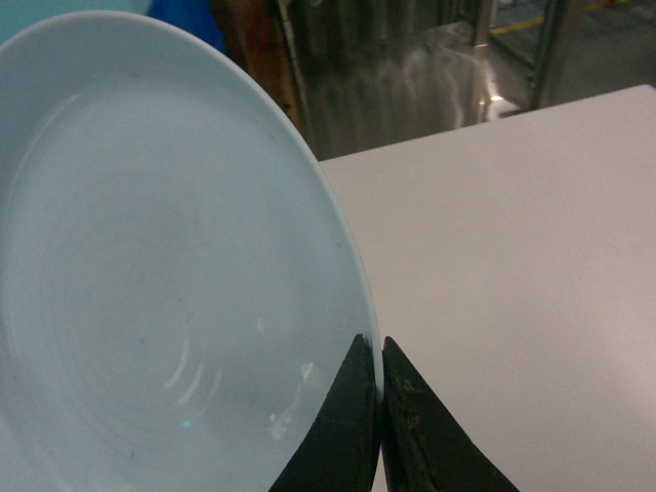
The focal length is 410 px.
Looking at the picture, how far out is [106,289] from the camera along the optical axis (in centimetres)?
14.0

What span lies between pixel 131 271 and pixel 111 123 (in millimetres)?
48

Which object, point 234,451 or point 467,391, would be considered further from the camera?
point 467,391

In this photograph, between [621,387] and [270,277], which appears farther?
[621,387]

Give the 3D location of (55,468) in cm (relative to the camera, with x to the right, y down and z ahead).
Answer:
(-10.3, 7.8, 15.1)

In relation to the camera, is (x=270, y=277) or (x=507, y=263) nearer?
(x=270, y=277)

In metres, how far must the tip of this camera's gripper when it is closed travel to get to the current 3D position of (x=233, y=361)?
0.048

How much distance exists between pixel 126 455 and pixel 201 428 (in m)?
0.036

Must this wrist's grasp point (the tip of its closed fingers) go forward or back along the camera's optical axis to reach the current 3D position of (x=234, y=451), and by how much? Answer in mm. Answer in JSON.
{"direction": "forward", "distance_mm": 26}

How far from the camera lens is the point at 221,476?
0.129 meters

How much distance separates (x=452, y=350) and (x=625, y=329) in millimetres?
156

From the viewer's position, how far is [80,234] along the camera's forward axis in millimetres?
141

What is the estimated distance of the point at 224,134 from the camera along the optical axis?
109 millimetres

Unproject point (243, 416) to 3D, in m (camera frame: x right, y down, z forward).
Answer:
(-0.027, 0.048, 0.122)

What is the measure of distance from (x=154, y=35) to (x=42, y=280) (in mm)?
103

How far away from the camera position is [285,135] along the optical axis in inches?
3.54

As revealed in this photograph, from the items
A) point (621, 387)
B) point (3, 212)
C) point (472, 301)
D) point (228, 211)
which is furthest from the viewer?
point (472, 301)

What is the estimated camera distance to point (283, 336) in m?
0.112

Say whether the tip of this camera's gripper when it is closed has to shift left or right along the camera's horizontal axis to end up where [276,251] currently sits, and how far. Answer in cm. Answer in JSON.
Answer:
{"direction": "left", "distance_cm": 2.5}

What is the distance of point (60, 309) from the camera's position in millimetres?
148

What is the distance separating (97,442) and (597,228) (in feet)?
1.604

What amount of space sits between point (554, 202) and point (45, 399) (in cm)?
50.6

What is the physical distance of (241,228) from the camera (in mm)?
115

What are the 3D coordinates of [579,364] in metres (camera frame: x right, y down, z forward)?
(0.215, 0.095, 0.358)

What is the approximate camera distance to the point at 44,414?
15.4 centimetres

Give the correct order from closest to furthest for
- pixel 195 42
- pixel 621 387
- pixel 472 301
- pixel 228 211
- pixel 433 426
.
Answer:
pixel 433 426, pixel 195 42, pixel 228 211, pixel 621 387, pixel 472 301

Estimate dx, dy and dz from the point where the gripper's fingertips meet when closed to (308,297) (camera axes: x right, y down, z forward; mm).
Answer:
(-16, -12, 7)
